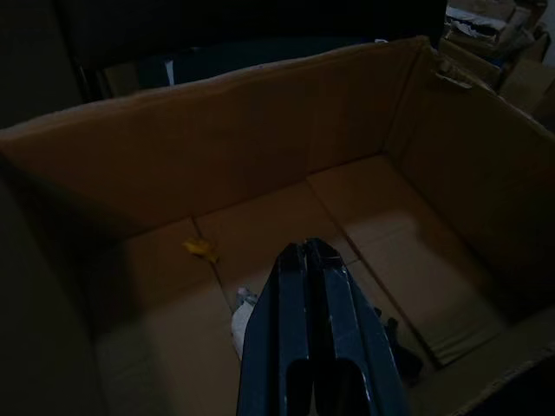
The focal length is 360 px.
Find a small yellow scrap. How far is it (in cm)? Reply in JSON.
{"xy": [201, 247], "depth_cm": 38.6}
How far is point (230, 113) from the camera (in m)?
0.34
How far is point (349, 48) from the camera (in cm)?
36.7
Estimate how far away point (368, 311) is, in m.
0.08
